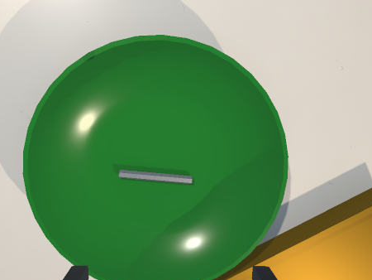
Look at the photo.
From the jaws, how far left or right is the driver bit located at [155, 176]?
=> Close to 1.1cm to the left.
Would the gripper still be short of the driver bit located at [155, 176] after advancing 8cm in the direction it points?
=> yes
